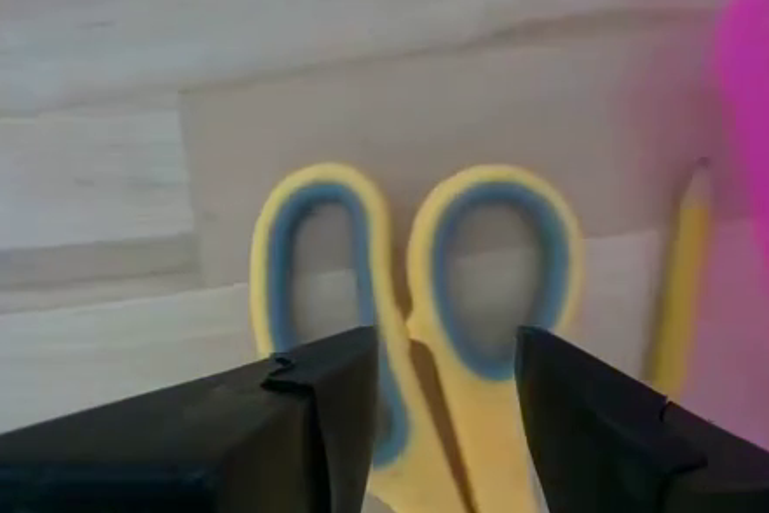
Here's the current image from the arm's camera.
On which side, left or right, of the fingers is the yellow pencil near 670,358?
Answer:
Right.
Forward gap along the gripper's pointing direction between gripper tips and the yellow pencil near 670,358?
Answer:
Approx. 2.0 centimeters.
